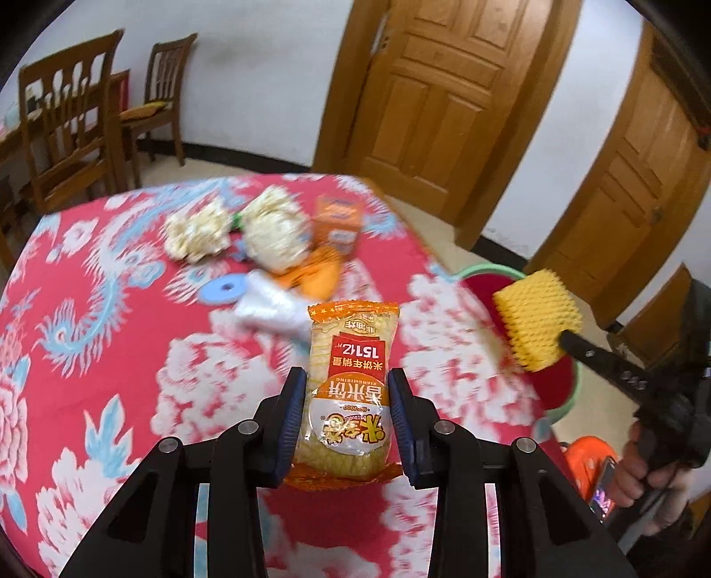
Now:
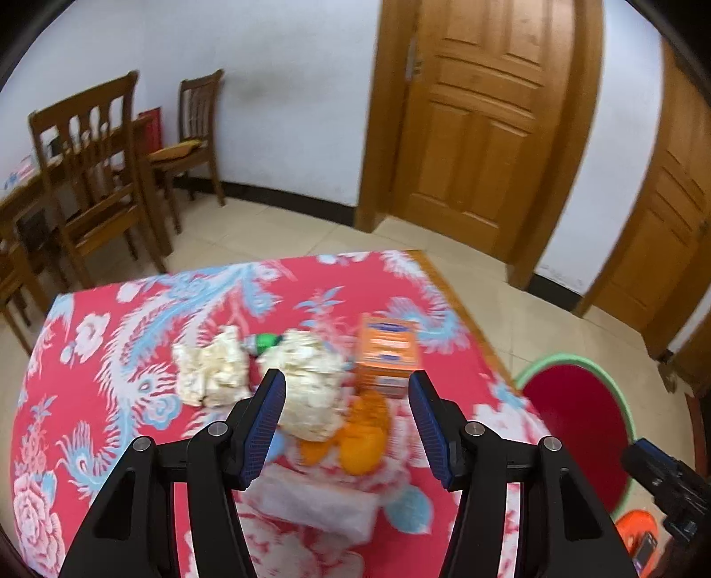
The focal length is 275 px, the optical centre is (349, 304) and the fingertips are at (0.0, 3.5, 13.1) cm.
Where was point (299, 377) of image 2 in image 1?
[273, 214]
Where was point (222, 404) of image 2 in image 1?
[205, 255]
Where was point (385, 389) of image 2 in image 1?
[336, 246]
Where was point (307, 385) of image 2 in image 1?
[279, 220]
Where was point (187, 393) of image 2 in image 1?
[174, 249]
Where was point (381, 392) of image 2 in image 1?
[333, 247]
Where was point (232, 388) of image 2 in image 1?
[215, 241]
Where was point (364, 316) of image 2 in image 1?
[319, 197]
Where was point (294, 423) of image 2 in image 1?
[267, 247]
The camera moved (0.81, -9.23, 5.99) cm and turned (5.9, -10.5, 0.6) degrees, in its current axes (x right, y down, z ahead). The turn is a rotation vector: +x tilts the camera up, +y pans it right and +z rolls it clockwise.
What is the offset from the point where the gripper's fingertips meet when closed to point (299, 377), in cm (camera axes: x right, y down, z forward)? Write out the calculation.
Same point in image 1: (273, 214)
Lens distortion: too large to triangulate
Estimated depth ≈ 15.6 cm
Right of the camera ≈ -2.9 cm
Down from the camera ≈ 4.3 cm
From the fingertips = (right, down, depth) − fingertips = (-2.9, 4.3, 15.6) − (0.0, 3.5, 13.1) = (-2.9, 0.8, 2.5) cm
Would closing now pinch that exact spot? no
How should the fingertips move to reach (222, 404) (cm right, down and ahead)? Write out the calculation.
Same point in image 1: (205, 255)
Lens distortion: too large to triangulate
Estimated depth ≈ 17.7 cm
Right of the camera ≈ -9.3 cm
Down from the camera ≈ 7.3 cm
From the fingertips = (right, down, depth) − fingertips = (-9.3, 7.3, 17.7) − (0.0, 3.5, 13.1) = (-9.3, 3.8, 4.6) cm
Would closing now pinch that exact spot? no
